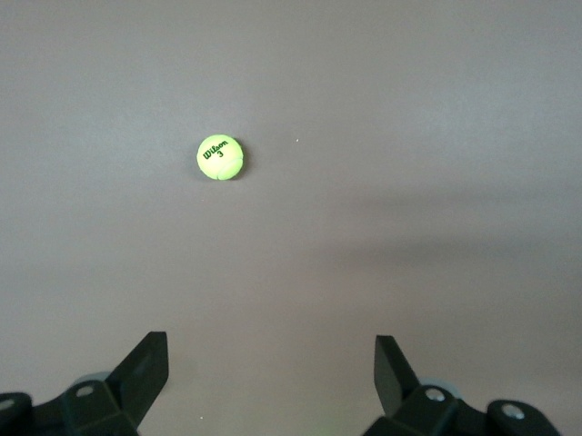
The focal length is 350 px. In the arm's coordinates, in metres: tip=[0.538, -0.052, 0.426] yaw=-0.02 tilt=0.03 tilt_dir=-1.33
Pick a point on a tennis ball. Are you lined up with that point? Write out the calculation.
Tennis ball: at (219, 156)
Going straight down, the gripper lands at: (285, 228)
Offset right in the picture ≈ -0.094 m
Offset up in the picture ≈ 0.116 m
Picture right, in the arm's axes = (cos(yaw), sin(yaw)) = (cos(-0.02), sin(-0.02)) = (1.000, -0.020)
Picture up, in the arm's axes = (-sin(yaw), cos(yaw)) = (0.020, 1.000)
Move = offset right × picture right + offset up × picture up = -0.094 × (1.000, -0.020) + 0.116 × (0.020, 1.000) = (-0.092, 0.118) m
New position = tip + move = (0.538, -0.052) + (-0.092, 0.118) = (0.446, 0.066) m
Length of the move = √((-0.092)² + 0.118²) = 0.150 m
Lined up (within 0.02 m)? 0.150 ≥ 0.02, so no
